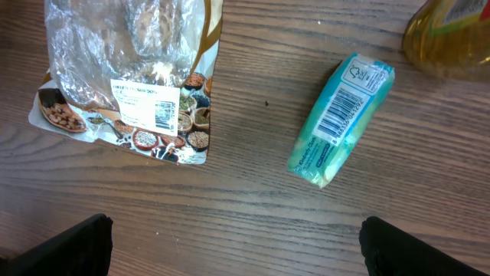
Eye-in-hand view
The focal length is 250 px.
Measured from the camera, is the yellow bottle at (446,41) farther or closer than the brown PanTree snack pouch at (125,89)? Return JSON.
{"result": "closer"}
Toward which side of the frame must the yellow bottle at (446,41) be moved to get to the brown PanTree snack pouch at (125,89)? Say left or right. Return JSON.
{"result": "left"}
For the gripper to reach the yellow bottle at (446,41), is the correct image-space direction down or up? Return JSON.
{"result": "up"}
